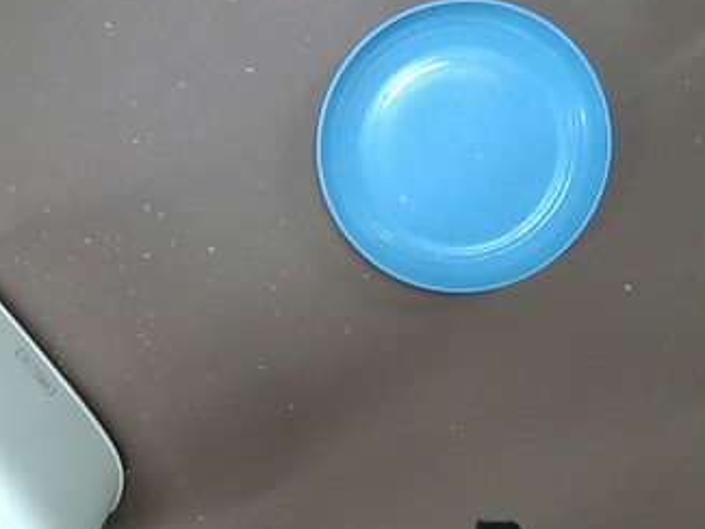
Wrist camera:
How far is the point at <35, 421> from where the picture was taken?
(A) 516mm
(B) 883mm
A

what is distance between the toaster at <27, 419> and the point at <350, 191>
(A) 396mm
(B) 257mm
B

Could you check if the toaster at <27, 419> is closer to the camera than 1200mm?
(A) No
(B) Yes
B

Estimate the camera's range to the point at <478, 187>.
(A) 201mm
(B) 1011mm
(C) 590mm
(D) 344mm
C

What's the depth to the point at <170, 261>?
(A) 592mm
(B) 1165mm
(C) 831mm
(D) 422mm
A

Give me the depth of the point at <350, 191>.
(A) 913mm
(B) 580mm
B

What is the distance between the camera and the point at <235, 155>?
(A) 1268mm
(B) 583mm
B

